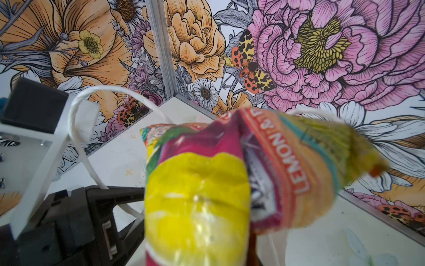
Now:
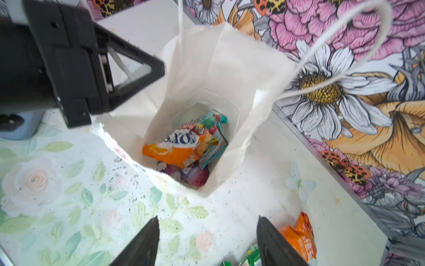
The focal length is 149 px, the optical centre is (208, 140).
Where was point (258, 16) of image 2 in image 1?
[252, 94]
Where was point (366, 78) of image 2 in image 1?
[391, 123]
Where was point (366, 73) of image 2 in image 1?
[388, 119]
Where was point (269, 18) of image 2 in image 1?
[262, 94]
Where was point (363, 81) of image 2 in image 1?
[389, 126]
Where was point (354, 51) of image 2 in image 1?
[361, 103]
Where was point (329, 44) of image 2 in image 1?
[331, 102]
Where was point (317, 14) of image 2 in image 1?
[307, 83]
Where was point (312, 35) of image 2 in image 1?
[309, 98]
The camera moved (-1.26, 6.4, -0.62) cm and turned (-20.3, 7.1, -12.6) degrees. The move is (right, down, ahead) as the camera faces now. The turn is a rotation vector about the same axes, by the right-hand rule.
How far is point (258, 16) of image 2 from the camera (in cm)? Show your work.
Match in image 1: (252, 94)
Lens distortion: small, but non-square pixels can throw off triangulation
Estimated depth ≈ 41.4 cm
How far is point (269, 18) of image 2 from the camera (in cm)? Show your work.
Match in image 1: (262, 94)
Lens distortion: small, but non-square pixels can throw off triangulation
Estimated depth ≈ 39.8 cm
